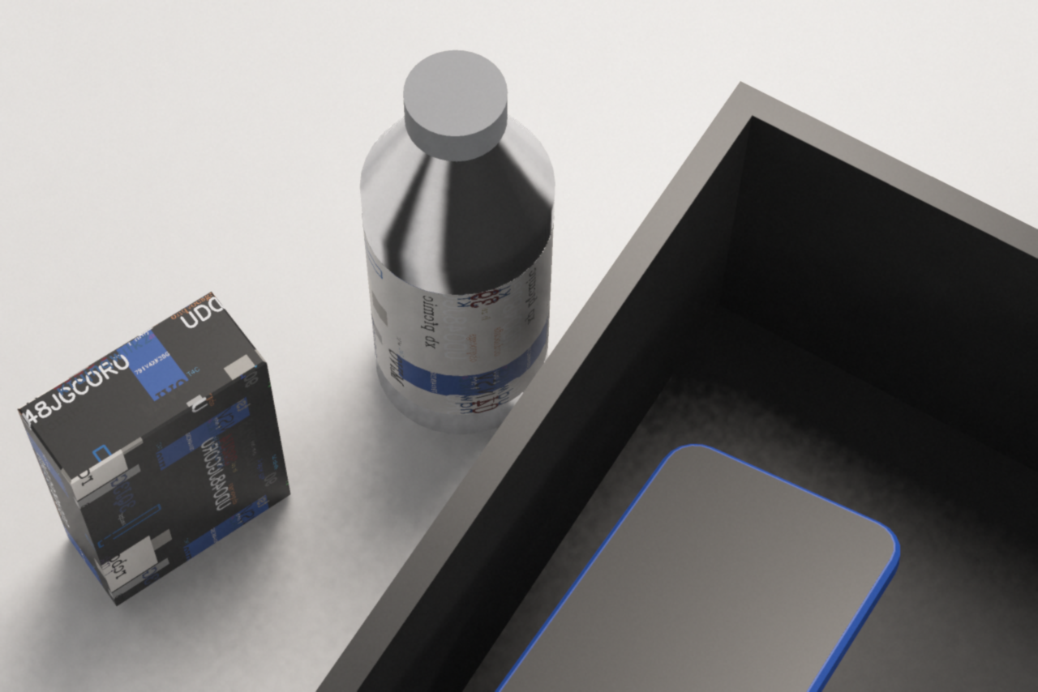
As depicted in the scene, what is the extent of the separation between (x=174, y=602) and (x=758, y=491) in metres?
0.202

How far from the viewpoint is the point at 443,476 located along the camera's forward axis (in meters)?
0.777

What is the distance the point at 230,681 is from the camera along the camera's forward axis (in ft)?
2.432

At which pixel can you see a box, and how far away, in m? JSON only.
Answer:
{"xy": [160, 446], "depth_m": 0.688}

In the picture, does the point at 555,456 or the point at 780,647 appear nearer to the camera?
the point at 780,647

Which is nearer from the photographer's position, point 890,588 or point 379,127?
point 890,588

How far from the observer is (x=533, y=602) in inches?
29.62

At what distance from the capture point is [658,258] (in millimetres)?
685

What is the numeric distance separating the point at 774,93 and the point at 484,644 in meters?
0.248

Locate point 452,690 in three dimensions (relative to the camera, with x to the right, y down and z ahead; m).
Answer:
(-0.021, 0.108, 0.723)

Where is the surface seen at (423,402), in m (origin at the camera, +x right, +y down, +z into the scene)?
(-0.032, 0.019, 0.769)

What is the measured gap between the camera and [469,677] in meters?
0.736

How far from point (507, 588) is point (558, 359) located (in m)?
0.094

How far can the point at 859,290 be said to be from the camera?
74.9 centimetres

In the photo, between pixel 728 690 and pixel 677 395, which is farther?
pixel 677 395

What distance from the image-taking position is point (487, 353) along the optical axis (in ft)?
2.419

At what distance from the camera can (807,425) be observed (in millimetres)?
785

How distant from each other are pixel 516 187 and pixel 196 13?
23.6 centimetres
